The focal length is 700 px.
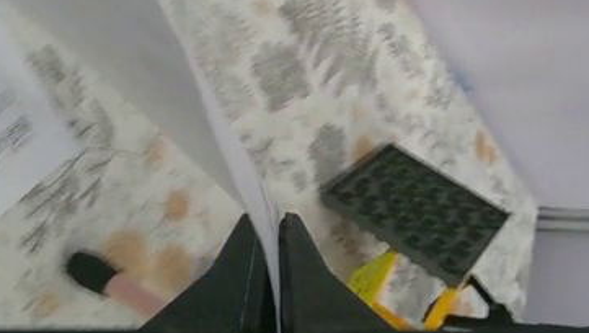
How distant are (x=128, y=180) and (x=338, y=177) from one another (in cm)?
23.2

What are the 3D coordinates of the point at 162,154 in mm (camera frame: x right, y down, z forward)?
(-81, -8, 428)

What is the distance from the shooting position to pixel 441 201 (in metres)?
0.606

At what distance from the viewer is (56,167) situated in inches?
14.32

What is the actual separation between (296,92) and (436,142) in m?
0.267

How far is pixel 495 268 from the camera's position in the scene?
2.989 feet

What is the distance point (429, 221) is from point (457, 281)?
64 millimetres

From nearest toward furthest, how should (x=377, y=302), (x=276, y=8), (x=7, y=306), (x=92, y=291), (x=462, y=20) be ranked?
(x=7, y=306)
(x=92, y=291)
(x=276, y=8)
(x=377, y=302)
(x=462, y=20)

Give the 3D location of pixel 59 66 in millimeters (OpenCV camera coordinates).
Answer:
(-124, -53, 366)

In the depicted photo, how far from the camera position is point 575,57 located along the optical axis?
73.0 centimetres

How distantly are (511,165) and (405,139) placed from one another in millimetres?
322

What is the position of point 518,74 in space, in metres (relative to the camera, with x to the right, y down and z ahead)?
(0.249, -0.104, 0.782)

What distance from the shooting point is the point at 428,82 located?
74.8 cm

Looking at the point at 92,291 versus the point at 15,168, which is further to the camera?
the point at 92,291

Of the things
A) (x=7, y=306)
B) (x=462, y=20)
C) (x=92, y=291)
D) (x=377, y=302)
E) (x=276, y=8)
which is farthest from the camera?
(x=462, y=20)

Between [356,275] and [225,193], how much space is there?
166 mm

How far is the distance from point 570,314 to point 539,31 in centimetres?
50.9

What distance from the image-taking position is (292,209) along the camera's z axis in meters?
0.542

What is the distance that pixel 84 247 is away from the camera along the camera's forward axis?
38.1 centimetres

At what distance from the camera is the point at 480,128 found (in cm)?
87.4

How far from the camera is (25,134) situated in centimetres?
34.9

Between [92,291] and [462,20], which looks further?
[462,20]
